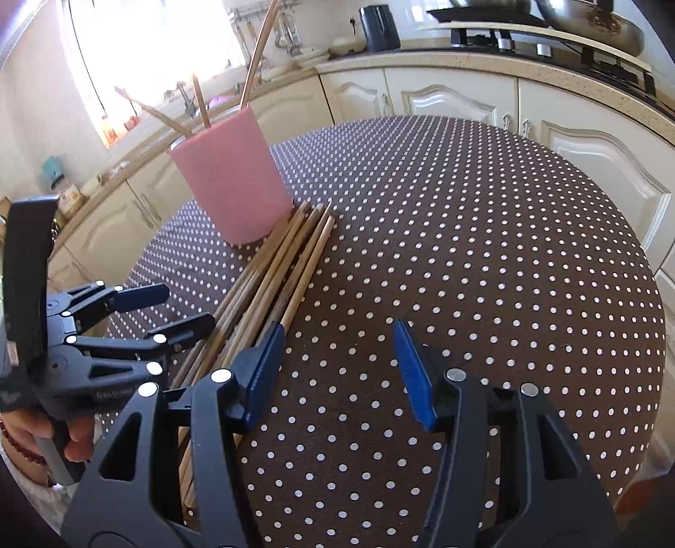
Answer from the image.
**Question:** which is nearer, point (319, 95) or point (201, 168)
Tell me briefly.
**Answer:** Point (201, 168), by the look of it.

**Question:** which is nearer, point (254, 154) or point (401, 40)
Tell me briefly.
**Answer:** Point (254, 154), by the look of it.

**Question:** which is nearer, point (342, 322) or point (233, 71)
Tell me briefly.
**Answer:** Point (342, 322), by the look of it.

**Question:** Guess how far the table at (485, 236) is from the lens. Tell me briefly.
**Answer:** Depth: 15.8 centimeters.

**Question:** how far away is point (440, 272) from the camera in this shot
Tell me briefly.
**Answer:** 15.0 centimeters, roughly.

